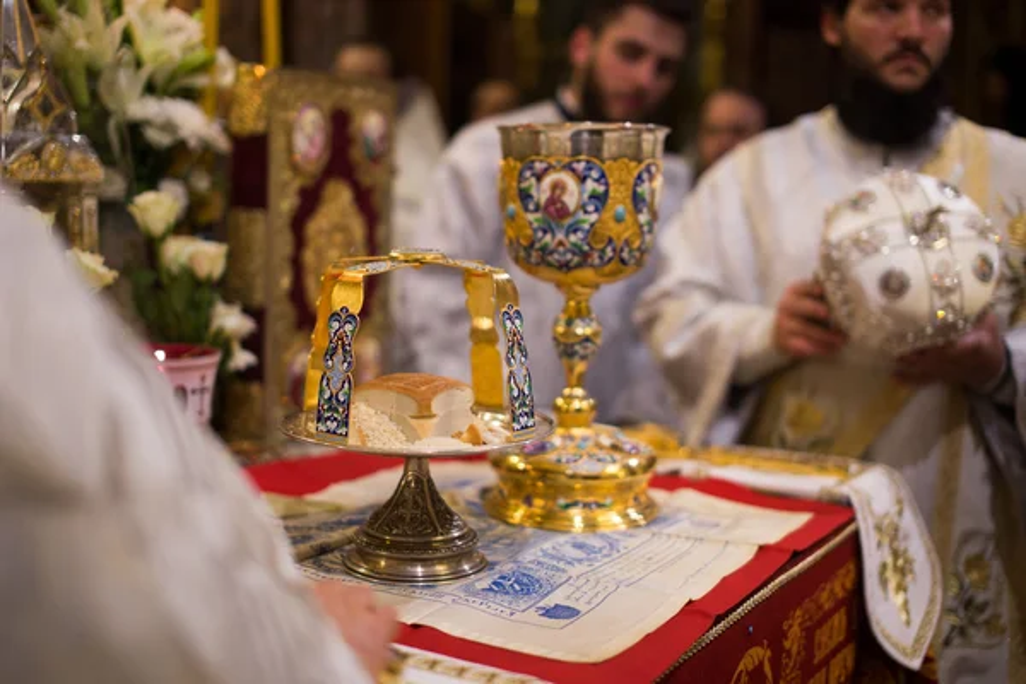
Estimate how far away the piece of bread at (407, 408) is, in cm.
131.5
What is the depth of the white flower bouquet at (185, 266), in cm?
193.1
